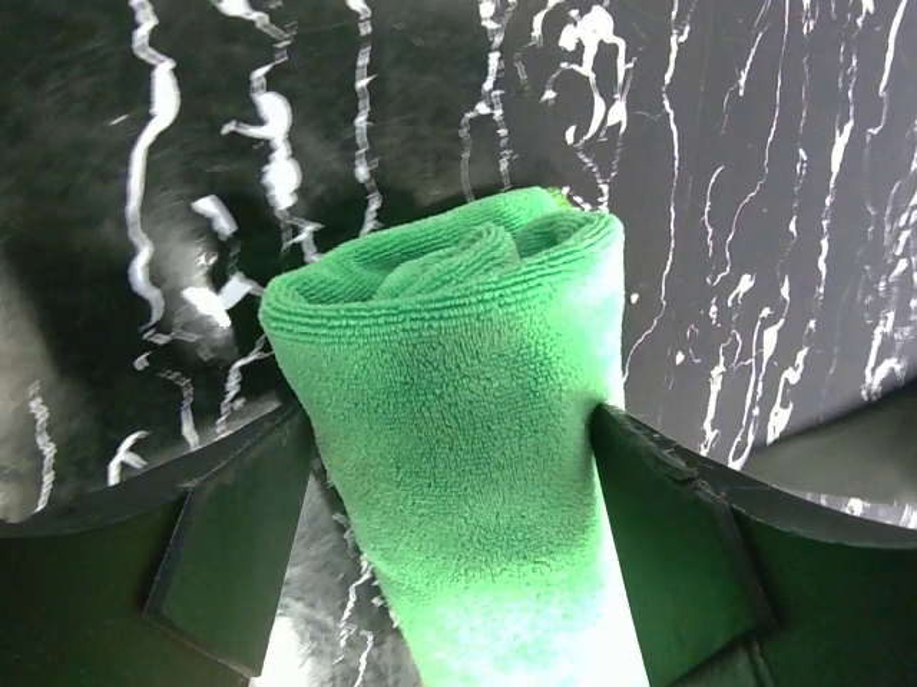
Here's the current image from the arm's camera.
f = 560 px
### Find: distance between gripper tips and the green towel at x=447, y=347.
A: 1.8 centimetres B: 2.6 centimetres C: 3.7 centimetres
C

